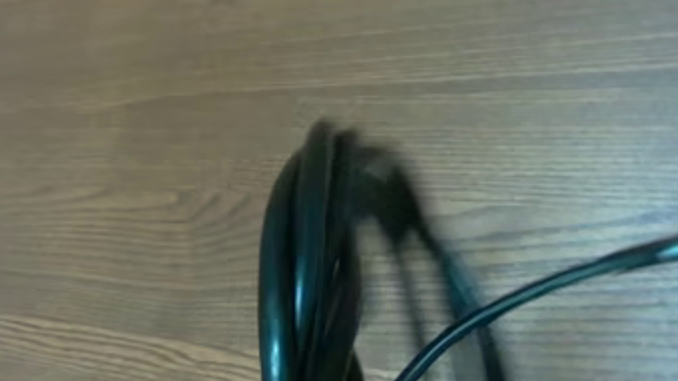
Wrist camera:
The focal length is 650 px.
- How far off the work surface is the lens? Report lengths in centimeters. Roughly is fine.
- 45 cm.
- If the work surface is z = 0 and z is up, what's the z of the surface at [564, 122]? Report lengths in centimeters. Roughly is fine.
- 0 cm.
